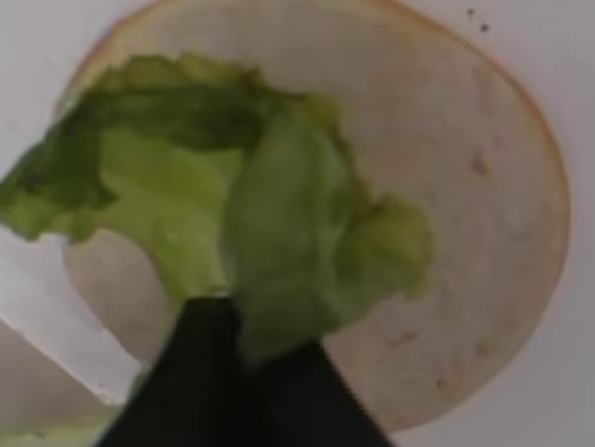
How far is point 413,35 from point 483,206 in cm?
3.1

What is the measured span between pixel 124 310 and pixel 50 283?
24mm

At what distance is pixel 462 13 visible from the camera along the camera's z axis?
17.0 centimetres

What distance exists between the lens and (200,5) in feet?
0.555

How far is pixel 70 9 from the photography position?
18.5 cm

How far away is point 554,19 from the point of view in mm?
168

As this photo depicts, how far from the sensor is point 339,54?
0.168 meters

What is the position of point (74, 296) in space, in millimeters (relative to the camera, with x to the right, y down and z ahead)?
(-47, 15, 213)

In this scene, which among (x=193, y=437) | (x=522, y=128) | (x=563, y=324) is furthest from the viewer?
(x=563, y=324)

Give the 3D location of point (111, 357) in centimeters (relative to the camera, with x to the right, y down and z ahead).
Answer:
(-4.0, 2.8, 21.7)

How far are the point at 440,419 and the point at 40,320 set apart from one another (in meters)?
0.086

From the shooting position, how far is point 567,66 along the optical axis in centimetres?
17.0

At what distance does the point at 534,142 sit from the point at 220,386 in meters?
0.089

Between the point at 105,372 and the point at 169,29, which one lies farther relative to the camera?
the point at 105,372

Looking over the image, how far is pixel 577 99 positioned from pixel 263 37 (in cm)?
5.4

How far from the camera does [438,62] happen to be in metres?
0.165

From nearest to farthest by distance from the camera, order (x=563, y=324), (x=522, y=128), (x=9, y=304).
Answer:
(x=522, y=128), (x=563, y=324), (x=9, y=304)

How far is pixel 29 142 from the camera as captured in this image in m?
0.199

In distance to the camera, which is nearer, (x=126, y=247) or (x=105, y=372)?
(x=126, y=247)

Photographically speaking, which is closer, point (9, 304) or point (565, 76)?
point (565, 76)

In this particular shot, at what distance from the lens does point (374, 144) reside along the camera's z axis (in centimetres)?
17.2

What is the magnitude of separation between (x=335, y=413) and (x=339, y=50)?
0.288 feet

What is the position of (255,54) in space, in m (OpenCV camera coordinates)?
(-0.007, -0.029, 0.170)
